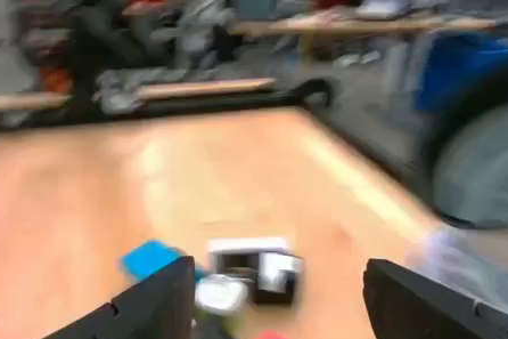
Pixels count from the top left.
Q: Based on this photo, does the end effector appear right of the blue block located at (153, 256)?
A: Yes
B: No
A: A
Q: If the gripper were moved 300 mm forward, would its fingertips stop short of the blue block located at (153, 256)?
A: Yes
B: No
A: B
